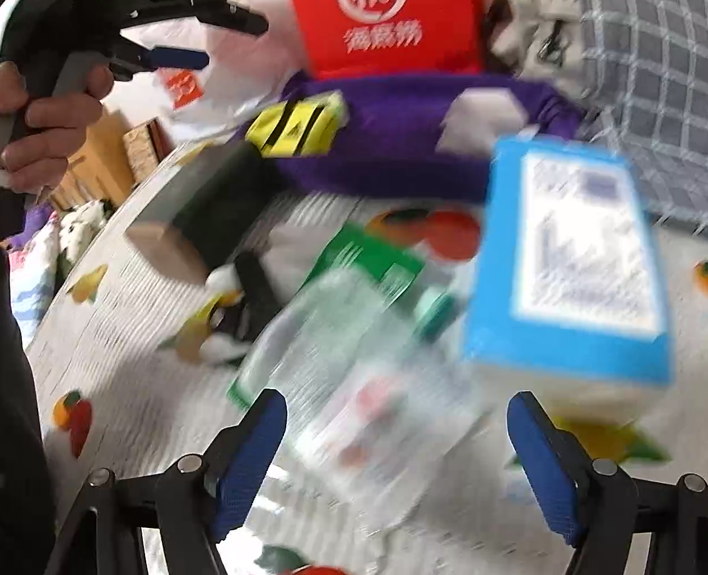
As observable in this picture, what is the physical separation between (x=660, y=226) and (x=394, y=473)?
0.257 meters

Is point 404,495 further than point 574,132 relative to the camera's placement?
No

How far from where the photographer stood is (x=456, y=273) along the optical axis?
0.210 metres

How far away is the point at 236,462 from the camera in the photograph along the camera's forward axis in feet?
0.241

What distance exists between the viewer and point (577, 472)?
0.059 metres

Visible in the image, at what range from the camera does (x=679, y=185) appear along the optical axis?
0.179 meters

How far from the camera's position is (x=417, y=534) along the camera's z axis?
0.408 ft

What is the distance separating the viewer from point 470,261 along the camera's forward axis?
8.39 inches

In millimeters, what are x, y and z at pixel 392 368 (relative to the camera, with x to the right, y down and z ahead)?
(19, 41, 171)

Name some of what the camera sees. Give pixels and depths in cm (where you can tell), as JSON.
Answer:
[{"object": "blue tissue pack", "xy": [564, 260], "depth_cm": 12.6}, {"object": "blurred clear packet", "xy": [368, 349]}, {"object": "green packet", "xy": [368, 260], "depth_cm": 19.6}]

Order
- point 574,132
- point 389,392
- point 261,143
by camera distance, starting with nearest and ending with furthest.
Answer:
point 389,392
point 574,132
point 261,143

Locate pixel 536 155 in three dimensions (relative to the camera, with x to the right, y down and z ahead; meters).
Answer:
(0.105, -0.080, 0.172)

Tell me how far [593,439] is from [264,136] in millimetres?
386

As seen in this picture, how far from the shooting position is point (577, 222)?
136 mm

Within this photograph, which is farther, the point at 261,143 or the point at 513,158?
the point at 261,143

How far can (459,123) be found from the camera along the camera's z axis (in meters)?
0.266

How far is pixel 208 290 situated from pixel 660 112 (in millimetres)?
458

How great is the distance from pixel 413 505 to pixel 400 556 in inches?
1.04
